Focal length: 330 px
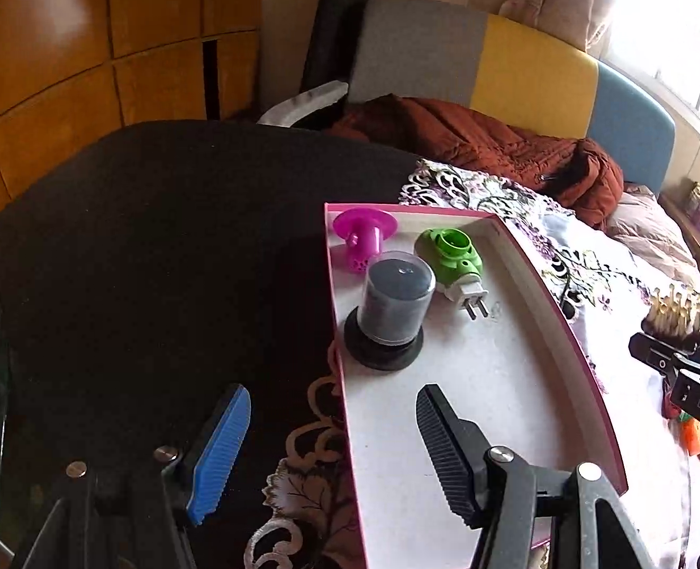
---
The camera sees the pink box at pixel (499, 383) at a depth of 21.6 centimetres.
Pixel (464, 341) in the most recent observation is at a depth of 23.9 centimetres.
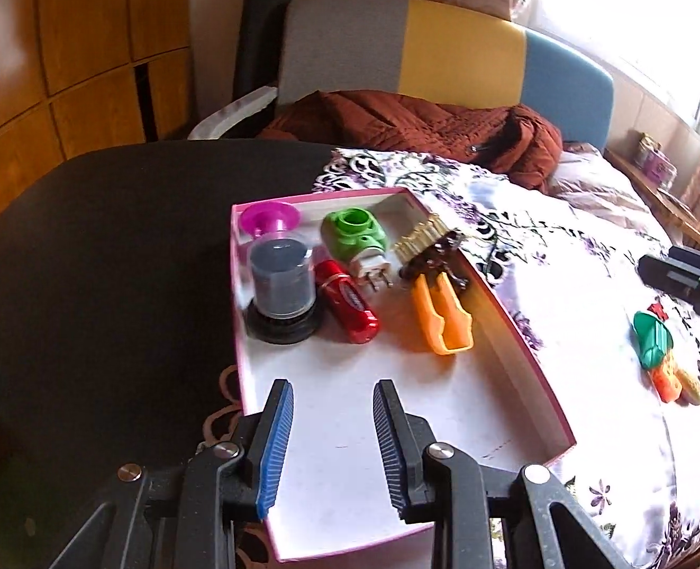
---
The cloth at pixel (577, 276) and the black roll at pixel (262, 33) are 113.5 centimetres apart.
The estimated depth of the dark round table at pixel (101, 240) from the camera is 30.4 centimetres.
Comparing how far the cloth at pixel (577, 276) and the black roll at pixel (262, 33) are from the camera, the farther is the black roll.
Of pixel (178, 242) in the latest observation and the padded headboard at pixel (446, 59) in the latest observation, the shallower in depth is pixel (178, 242) in the latest observation.
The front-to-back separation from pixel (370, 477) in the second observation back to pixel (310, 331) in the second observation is 6.2 centimetres.
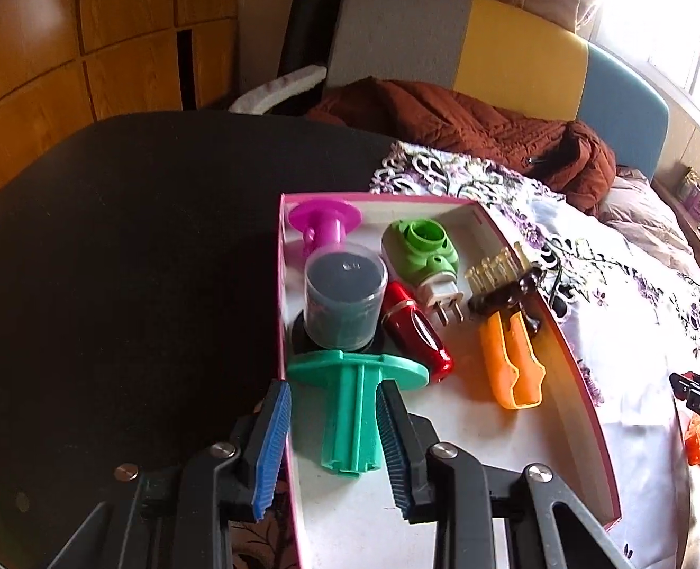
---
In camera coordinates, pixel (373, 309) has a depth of 16.4 centimetres.
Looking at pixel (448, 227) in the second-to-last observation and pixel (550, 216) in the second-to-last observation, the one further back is pixel (550, 216) in the second-to-last observation.
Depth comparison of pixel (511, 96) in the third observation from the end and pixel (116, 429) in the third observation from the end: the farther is pixel (511, 96) in the third observation from the end.
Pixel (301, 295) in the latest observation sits 22.8 centimetres from the camera.
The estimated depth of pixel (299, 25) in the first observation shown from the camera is 102.1 centimetres.
